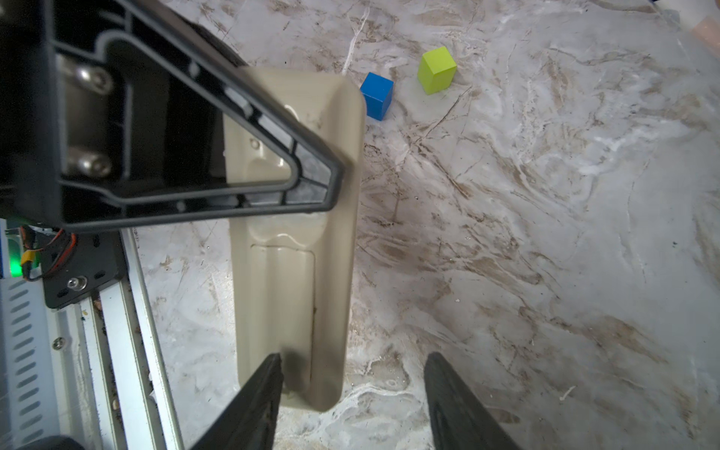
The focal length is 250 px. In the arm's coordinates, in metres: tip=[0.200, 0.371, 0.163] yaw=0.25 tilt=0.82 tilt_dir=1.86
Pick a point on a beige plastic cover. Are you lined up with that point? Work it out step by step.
Beige plastic cover: at (291, 252)
Going straight down, the gripper lands at: (358, 339)
Error right in the picture ≈ -0.020 m
Error up in the picture ≈ 0.037 m
Picture right, in the arm's axes = (cos(yaw), sin(yaw)) = (cos(0.25), sin(0.25)) = (0.969, 0.247)
Picture up, in the arm's axes = (-sin(yaw), cos(yaw)) = (-0.247, 0.969)
Move = error right * picture right + error up * picture up = -0.020 * (0.969, 0.247) + 0.037 * (-0.247, 0.969) = (-0.029, 0.031) m
Goal = tip + move = (0.200, 0.371) + (-0.029, 0.031) = (0.171, 0.402) m
Length of the move = sqrt((-0.029)^2 + 0.031^2) = 0.042 m
Lined up (within 0.02 m)? 0.042 >= 0.02, so no
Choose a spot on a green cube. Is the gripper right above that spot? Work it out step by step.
Green cube: at (436, 72)
Going straight down, the gripper lands at: (358, 339)
Error right in the picture ≈ 0.089 m
Error up in the picture ≈ 0.256 m
Picture right, in the arm's axes = (cos(yaw), sin(yaw)) = (cos(0.25), sin(0.25)) = (0.969, 0.247)
Picture up, in the arm's axes = (-sin(yaw), cos(yaw)) = (-0.247, 0.969)
Move = error right * picture right + error up * picture up = 0.089 * (0.969, 0.247) + 0.256 * (-0.247, 0.969) = (0.023, 0.270) m
Goal = tip + move = (0.200, 0.371) + (0.023, 0.270) = (0.223, 0.641) m
Length of the move = sqrt(0.023^2 + 0.270^2) = 0.271 m
Lined up (within 0.02 m)? 0.271 >= 0.02, so no
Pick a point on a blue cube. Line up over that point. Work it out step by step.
Blue cube: at (376, 88)
Going straight down, the gripper lands at: (358, 339)
Error right in the picture ≈ 0.022 m
Error up in the picture ≈ 0.237 m
Picture right, in the arm's axes = (cos(yaw), sin(yaw)) = (cos(0.25), sin(0.25)) = (0.969, 0.247)
Picture up, in the arm's axes = (-sin(yaw), cos(yaw)) = (-0.247, 0.969)
Move = error right * picture right + error up * picture up = 0.022 * (0.969, 0.247) + 0.237 * (-0.247, 0.969) = (-0.037, 0.235) m
Goal = tip + move = (0.200, 0.371) + (-0.037, 0.235) = (0.163, 0.606) m
Length of the move = sqrt((-0.037)^2 + 0.235^2) = 0.238 m
Lined up before moving (within 0.02 m)? 0.238 >= 0.02, so no
